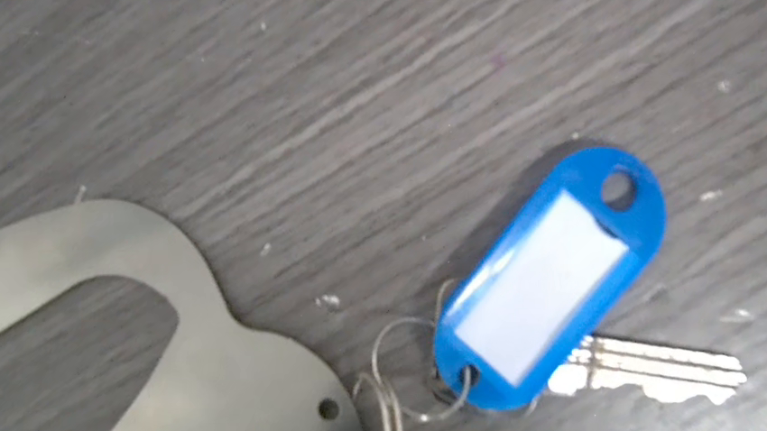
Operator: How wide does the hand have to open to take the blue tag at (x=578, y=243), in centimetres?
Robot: Somewhere near 2.2 cm.
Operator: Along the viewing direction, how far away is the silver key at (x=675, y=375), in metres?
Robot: Around 0.106 m.
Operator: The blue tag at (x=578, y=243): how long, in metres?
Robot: It comes to about 0.049 m.
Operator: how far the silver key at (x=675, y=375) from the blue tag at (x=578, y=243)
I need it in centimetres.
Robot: Somewhere around 2.8 cm.
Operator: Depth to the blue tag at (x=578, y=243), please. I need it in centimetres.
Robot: Close to 10.4 cm.
